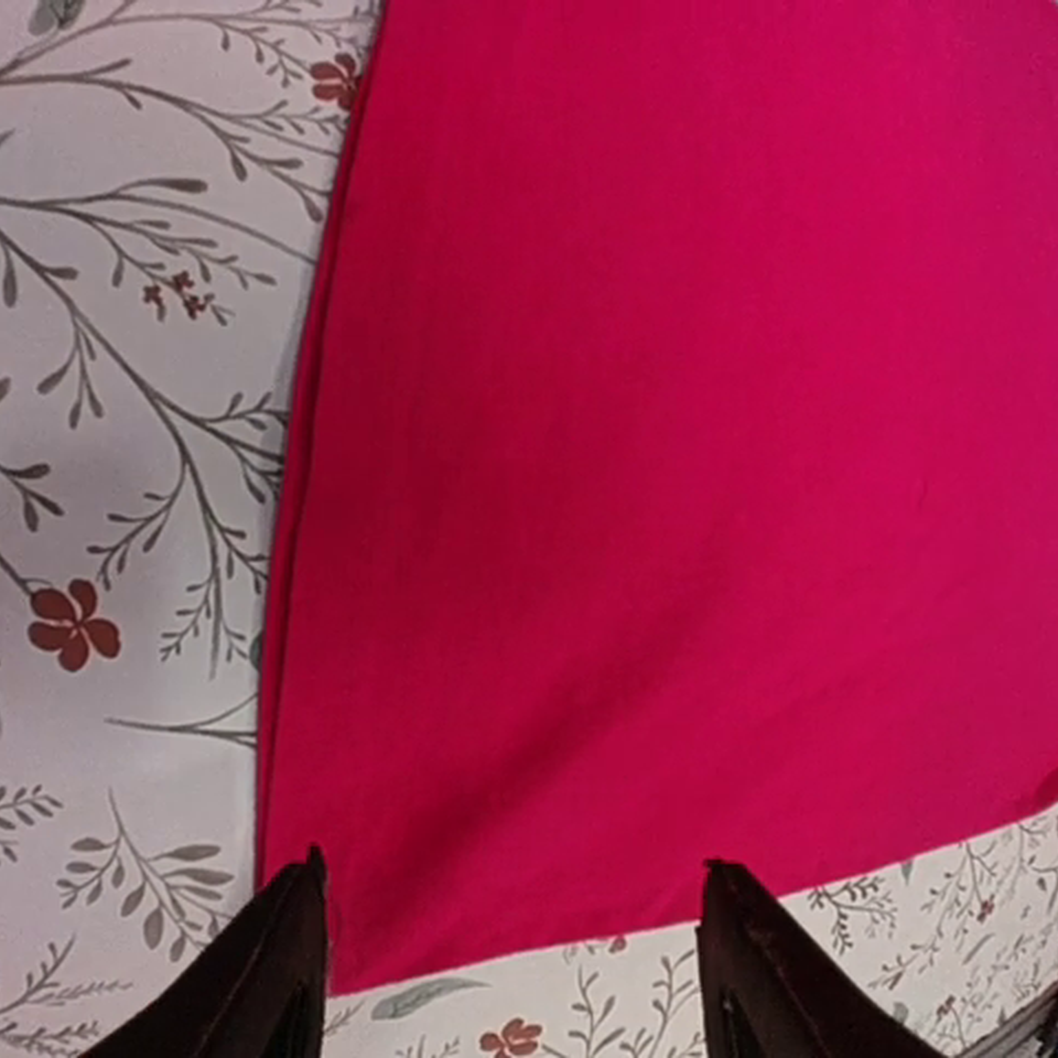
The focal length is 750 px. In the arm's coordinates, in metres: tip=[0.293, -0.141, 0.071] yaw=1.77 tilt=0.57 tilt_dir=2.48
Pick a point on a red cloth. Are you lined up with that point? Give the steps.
Red cloth: at (754, 435)
Spot straight below the gripper: (375, 735)
Error right in the image ≈ 0.105 m
Error up in the image ≈ 0.065 m
Image right, in the arm's axes = (cos(yaw), sin(yaw)) = (cos(1.77), sin(1.77)) = (-0.198, 0.980)
Image up, in the arm's axes = (-sin(yaw), cos(yaw)) = (-0.980, -0.198)
Move = error right · image right + error up · image up = 0.105 · (-0.198, 0.980) + 0.065 · (-0.980, -0.198) = (-0.084, 0.090) m
Target = tip + move = (0.293, -0.141) + (-0.084, 0.090) = (0.209, -0.051) m
Distance to move = √((-0.084)² + 0.090²) = 0.123 m
Lined up (within 0.02 m)? 0.123 ≥ 0.02, so no
